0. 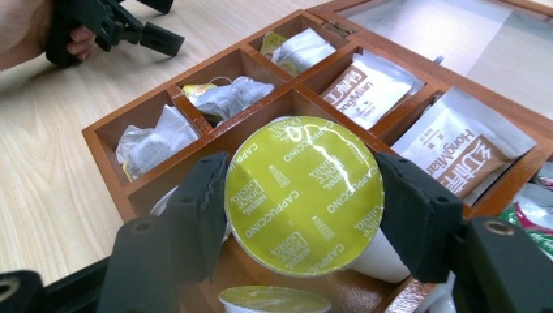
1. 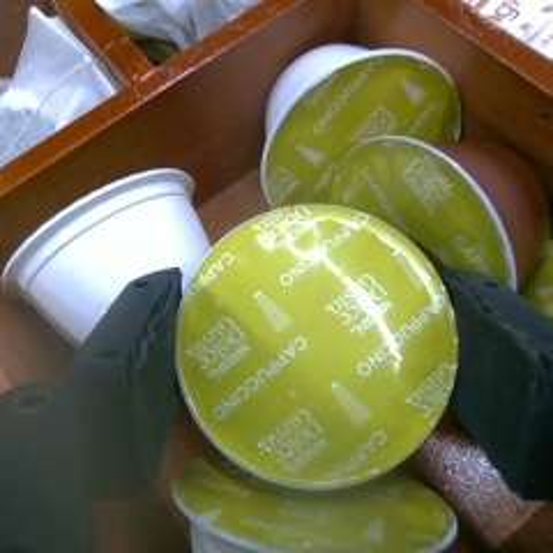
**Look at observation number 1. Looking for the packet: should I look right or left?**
left

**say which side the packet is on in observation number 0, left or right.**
right

